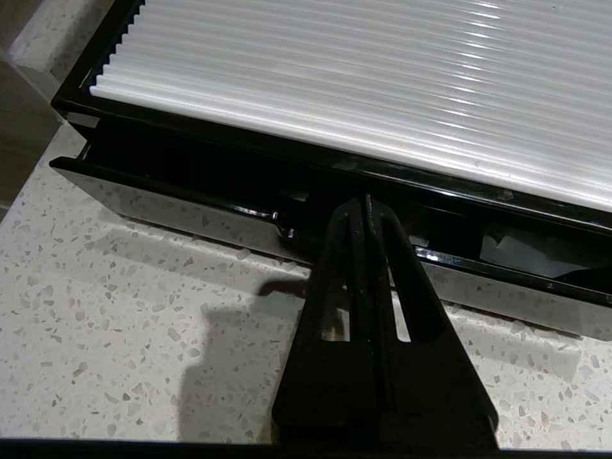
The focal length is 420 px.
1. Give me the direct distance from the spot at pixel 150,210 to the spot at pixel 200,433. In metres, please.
0.090
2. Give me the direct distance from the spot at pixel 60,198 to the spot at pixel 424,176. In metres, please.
0.177
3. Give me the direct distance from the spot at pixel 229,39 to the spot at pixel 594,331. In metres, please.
0.170
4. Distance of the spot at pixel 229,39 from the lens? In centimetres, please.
15.0
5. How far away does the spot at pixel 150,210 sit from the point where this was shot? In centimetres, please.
16.5
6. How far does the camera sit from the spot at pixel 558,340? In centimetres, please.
16.7
